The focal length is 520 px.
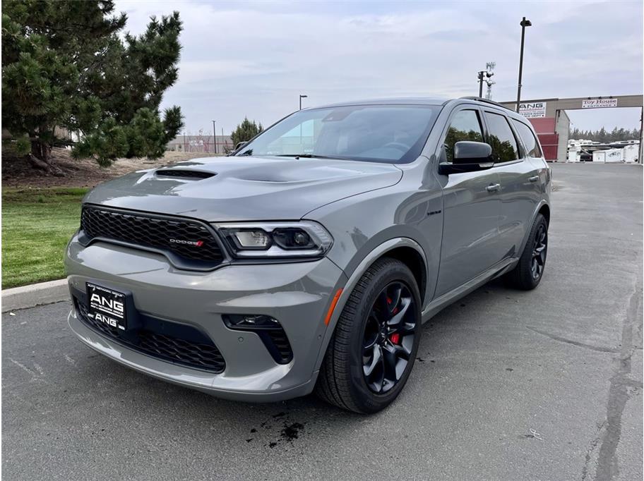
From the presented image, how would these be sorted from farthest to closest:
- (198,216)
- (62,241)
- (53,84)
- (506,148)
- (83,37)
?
(83,37) → (53,84) → (62,241) → (506,148) → (198,216)

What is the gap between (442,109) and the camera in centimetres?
361

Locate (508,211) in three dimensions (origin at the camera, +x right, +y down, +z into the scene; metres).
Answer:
(1.54, -0.24, 4.29)

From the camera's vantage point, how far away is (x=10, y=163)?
14.0m

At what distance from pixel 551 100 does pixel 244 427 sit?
5270cm

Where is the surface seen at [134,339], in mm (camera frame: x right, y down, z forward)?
(-911, 482, 2520)

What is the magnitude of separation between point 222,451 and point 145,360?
1.87 ft

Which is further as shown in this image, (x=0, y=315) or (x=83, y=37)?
(x=83, y=37)

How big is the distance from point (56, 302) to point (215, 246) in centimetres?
301

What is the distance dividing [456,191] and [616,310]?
2.46 metres

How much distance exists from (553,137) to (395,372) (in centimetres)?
4953

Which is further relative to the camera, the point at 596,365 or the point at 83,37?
the point at 83,37

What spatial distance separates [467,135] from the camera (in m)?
3.81

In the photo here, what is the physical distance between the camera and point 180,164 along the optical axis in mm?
3246

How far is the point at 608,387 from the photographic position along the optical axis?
10.6ft

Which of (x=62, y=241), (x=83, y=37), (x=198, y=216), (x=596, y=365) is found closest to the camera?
(x=198, y=216)

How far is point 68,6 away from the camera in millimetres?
11039

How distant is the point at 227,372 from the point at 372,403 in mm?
830

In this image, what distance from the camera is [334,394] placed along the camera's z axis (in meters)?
2.58

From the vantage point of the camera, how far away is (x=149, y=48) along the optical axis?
12258mm

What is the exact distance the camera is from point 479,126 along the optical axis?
4094mm

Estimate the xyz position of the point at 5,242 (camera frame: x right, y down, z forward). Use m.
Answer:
(-3.88, 0.02, 6.36)

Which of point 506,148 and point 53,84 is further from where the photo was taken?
point 53,84
